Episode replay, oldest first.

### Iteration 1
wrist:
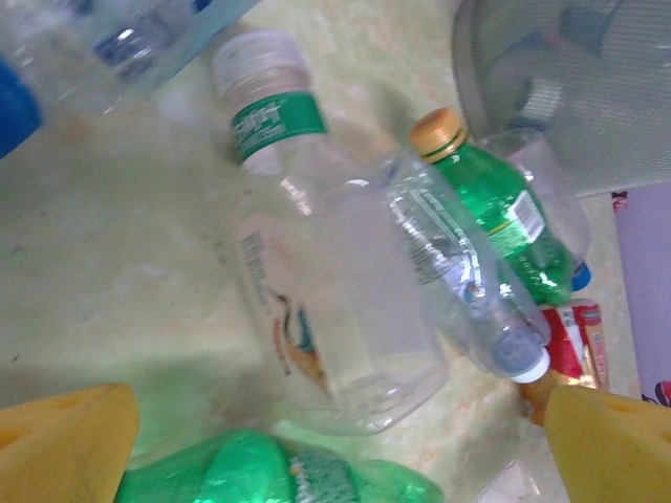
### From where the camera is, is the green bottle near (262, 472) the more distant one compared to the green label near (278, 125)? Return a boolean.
false

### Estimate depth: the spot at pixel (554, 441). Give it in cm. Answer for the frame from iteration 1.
8.8 centimeters


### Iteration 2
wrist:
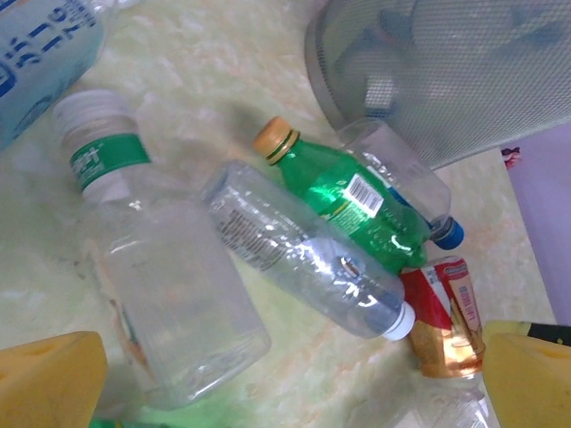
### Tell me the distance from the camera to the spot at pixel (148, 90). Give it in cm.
25.9 centimeters

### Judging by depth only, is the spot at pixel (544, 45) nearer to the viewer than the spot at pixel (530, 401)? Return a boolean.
false


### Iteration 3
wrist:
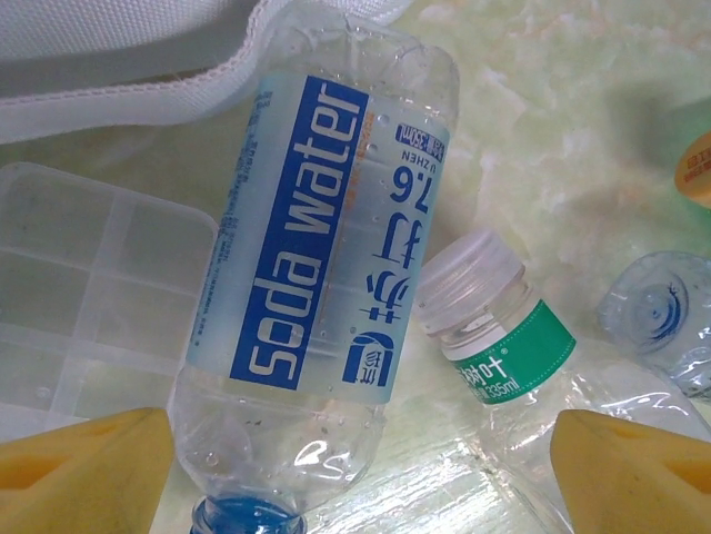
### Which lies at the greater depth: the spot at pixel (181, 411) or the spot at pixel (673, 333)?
the spot at pixel (673, 333)

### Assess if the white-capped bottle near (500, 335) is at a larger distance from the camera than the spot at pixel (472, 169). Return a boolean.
false

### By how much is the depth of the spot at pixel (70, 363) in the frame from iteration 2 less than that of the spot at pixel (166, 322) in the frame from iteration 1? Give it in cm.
8.1 centimeters

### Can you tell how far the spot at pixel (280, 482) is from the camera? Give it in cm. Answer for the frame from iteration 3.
10.9 centimeters


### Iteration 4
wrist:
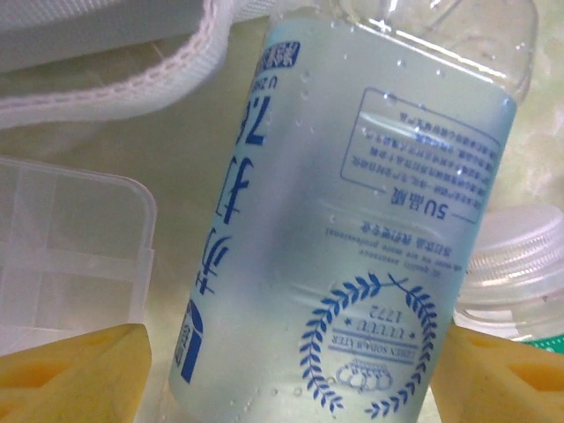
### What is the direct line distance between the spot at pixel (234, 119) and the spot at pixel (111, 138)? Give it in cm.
3.8 centimeters

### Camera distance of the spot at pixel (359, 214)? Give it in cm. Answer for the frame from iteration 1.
16.2 centimeters


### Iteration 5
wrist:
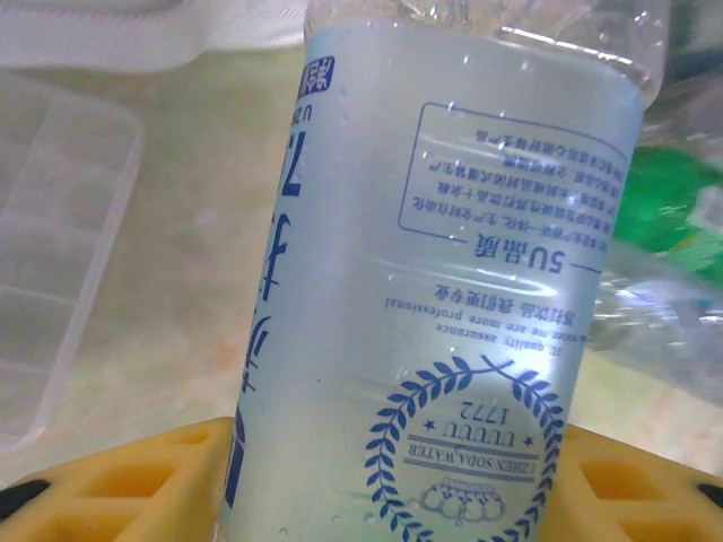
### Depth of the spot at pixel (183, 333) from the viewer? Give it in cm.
18.1 centimeters

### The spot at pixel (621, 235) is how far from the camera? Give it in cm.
21.8 centimeters


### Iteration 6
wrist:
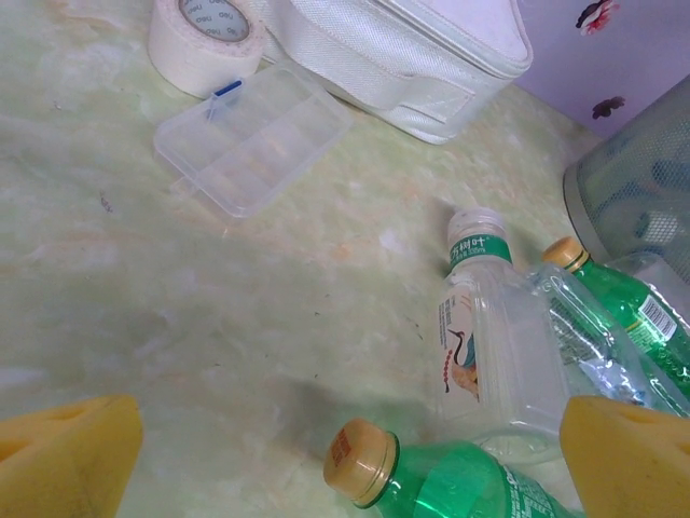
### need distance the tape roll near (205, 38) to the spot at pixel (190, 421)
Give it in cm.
20.5 centimeters

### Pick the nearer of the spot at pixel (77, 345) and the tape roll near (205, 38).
the spot at pixel (77, 345)

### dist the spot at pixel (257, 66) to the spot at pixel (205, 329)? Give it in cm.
16.8 centimeters

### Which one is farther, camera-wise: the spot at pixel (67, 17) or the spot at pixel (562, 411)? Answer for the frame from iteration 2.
the spot at pixel (67, 17)

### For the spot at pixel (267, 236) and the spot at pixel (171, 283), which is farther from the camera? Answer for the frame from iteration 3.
the spot at pixel (171, 283)

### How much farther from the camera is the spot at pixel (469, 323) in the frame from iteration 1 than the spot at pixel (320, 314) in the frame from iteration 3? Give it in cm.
12.6 centimeters

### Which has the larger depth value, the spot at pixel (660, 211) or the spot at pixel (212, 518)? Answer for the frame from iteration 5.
the spot at pixel (660, 211)

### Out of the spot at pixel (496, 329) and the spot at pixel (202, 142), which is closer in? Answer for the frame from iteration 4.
the spot at pixel (202, 142)

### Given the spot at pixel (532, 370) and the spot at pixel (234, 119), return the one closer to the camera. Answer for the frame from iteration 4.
the spot at pixel (532, 370)

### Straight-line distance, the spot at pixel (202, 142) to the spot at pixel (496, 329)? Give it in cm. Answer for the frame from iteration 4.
13.1 centimeters

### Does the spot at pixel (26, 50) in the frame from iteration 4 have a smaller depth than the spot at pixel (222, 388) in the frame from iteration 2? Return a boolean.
true

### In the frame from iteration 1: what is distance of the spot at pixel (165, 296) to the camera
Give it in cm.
16.0 centimeters

